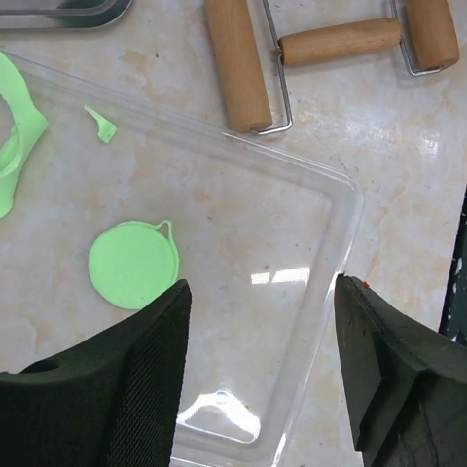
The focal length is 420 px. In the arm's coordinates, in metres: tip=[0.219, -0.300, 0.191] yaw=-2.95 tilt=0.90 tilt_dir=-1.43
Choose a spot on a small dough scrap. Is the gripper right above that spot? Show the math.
Small dough scrap: pixel (102, 125)
Where the gripper would land: (255, 265)
Gap right in the image ≈ -0.112 m
Gap up in the image ≈ 0.104 m
Image right, in the arm's axes = (cos(yaw), sin(yaw)) = (cos(-2.95), sin(-2.95)) = (-0.982, -0.190)
Image up, in the arm's axes = (-sin(yaw), cos(yaw)) = (0.190, -0.982)
Move = gap right × image right + gap up × image up = -0.112 × (-0.982, -0.190) + 0.104 × (0.190, -0.982) = (0.130, -0.081) m
New position = tip + move = (0.219, -0.300) + (0.130, -0.081) = (0.349, -0.381) m
Distance to move = √(0.130² + (-0.081)²) = 0.153 m
Lined up (within 0.02 m)? 0.153 ≥ 0.02, so no
